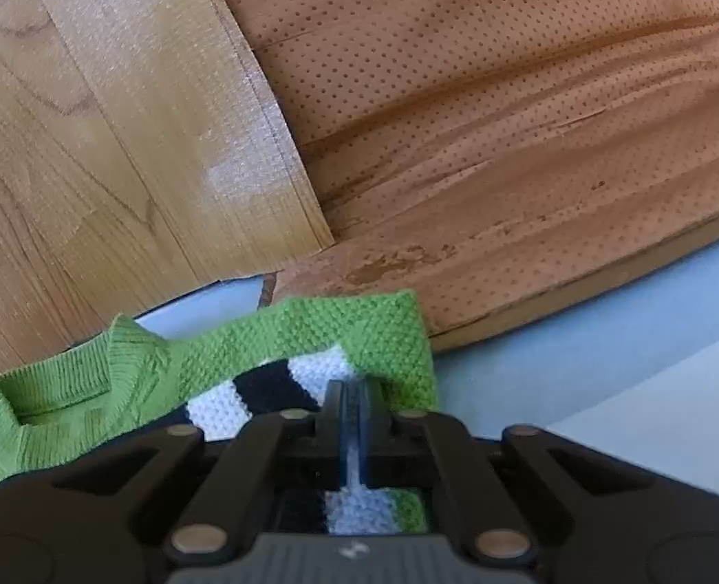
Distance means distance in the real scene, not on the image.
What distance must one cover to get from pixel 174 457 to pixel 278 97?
0.585 ft

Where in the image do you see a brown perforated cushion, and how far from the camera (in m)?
[499,69], 0.219 m

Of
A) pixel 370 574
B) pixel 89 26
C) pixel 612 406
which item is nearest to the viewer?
pixel 370 574

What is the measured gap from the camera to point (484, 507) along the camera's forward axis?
0.214ft

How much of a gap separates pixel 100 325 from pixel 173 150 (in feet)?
0.39

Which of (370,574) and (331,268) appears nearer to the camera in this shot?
(370,574)

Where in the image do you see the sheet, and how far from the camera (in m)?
(706,366), 0.121 m

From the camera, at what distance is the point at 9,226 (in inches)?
9.23

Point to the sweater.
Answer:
(101, 406)

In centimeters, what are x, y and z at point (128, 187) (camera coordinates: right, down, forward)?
(-11.3, -5.1, 23.1)

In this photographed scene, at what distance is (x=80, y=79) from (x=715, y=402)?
275 millimetres

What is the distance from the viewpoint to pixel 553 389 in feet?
0.45

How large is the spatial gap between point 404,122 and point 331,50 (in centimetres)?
4.8

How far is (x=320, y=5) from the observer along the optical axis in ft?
0.64

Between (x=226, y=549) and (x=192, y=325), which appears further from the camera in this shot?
(x=192, y=325)

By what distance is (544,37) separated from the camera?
0.705 ft

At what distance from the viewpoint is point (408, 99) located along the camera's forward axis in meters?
0.22

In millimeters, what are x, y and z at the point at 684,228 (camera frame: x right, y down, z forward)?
(104, -20, 140)

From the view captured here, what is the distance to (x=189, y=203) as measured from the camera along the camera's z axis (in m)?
0.23

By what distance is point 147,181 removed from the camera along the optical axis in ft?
0.75
